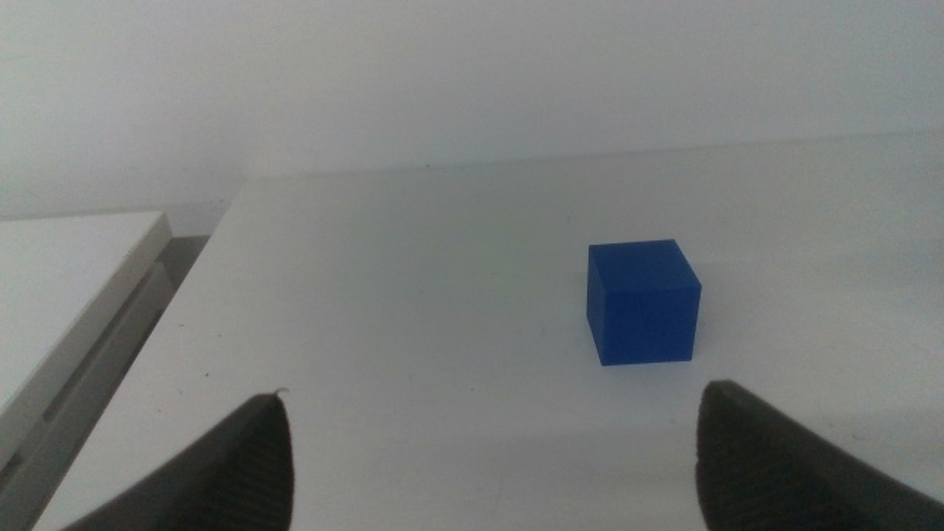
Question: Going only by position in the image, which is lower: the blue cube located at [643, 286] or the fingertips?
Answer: The fingertips

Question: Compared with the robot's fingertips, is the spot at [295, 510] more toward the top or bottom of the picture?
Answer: Bottom

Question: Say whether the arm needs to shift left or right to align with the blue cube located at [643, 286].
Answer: Right

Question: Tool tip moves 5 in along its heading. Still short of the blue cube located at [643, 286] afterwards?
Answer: Yes

